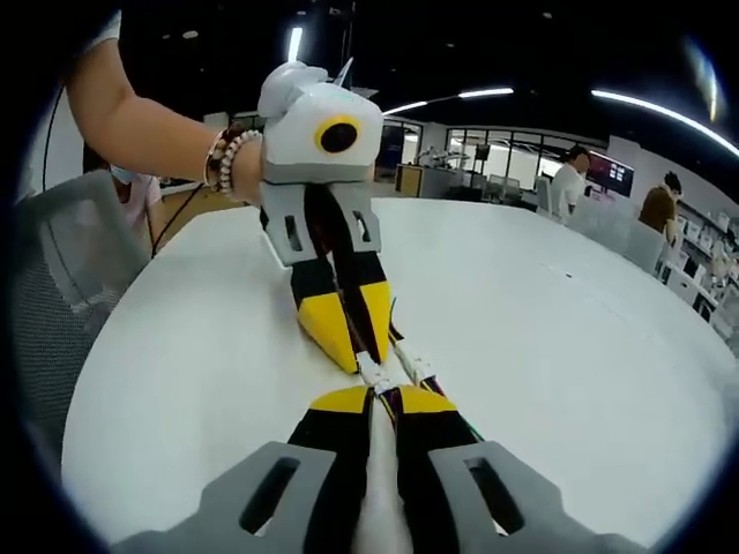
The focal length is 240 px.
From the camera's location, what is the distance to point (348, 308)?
0.501 ft

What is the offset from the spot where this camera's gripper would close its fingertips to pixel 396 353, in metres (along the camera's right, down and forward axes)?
(0.000, -0.009, 0.022)

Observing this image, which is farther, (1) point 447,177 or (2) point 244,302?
(1) point 447,177

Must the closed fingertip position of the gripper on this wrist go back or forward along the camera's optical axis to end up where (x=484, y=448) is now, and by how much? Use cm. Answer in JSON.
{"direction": "back", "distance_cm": 7.3}

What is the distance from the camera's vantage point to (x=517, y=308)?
0.21 meters

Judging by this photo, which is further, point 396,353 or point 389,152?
point 389,152

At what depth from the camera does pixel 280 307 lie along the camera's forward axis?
18.6cm

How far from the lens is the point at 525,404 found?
11.4 cm

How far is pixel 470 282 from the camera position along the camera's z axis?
9.85 inches

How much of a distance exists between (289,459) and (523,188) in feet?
18.82

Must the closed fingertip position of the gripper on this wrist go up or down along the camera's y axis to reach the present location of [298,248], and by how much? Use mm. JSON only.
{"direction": "up", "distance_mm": 75}

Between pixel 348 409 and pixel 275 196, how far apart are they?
0.13 m

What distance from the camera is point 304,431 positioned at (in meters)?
0.07

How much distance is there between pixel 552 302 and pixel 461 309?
0.410ft

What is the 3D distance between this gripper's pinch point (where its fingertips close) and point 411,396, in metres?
0.03

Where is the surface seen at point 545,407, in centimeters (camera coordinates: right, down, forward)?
(10.4, 7.9, 11.0)

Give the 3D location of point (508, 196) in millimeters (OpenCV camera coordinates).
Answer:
(2752, -1774, 4419)

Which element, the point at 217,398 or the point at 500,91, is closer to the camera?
the point at 217,398

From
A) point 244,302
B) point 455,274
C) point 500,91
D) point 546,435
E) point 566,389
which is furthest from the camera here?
point 500,91

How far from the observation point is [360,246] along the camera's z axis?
15.7cm

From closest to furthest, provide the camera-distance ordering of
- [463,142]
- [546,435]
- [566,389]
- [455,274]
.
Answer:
[546,435] → [566,389] → [455,274] → [463,142]

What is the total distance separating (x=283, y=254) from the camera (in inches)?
5.26

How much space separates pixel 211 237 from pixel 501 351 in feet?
1.36

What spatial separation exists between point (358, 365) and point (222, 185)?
184mm

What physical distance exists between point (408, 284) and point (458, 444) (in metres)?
0.18

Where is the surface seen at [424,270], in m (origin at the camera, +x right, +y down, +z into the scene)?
(0.050, -0.011, 0.265)

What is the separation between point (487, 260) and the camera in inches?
12.34
